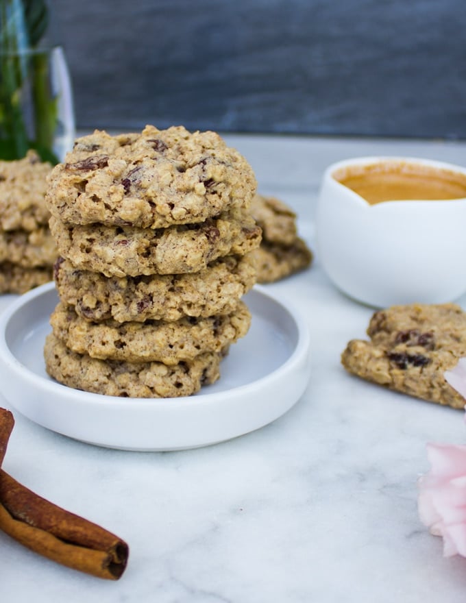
<question>Camera-to-stack of cookies at [149, 262] range?</question>
<answer>379 mm</answer>
<question>Planning a pinch grasp: is the stack of cookies at [149, 262] narrower than the 30 mm finger gap?</question>
<answer>No</answer>
